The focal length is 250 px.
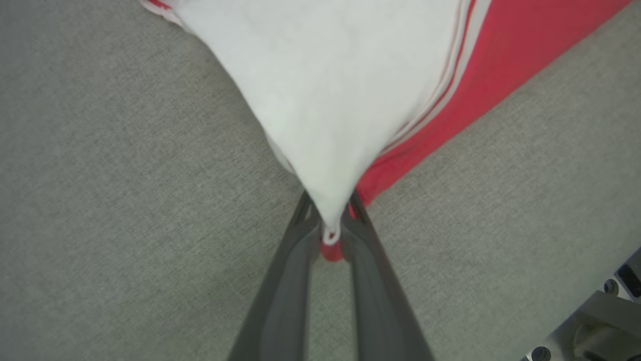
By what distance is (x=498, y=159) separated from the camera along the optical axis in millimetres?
133

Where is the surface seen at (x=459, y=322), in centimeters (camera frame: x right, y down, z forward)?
(7.9, 8.6, 13.4)

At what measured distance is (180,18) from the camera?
0.130 metres

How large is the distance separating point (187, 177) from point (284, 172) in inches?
2.02

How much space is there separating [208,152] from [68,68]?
99 millimetres

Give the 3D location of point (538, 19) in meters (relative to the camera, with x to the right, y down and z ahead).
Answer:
(0.118, -0.082, 0.126)

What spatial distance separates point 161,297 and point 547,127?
9.14 inches

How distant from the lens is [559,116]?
134 mm

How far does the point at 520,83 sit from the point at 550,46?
0.027 metres

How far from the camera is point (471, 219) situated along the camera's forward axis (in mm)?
132

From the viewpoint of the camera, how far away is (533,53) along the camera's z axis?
127 mm

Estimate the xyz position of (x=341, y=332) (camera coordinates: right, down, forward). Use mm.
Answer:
(12, 87, 129)

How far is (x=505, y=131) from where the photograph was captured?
133 millimetres

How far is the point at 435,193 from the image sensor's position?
13.1 centimetres

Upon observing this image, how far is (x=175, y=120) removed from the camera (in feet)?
0.424

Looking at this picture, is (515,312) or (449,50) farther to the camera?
(515,312)

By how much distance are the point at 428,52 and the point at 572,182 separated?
0.116 m

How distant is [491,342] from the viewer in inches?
5.41

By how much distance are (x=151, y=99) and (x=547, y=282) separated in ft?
0.817
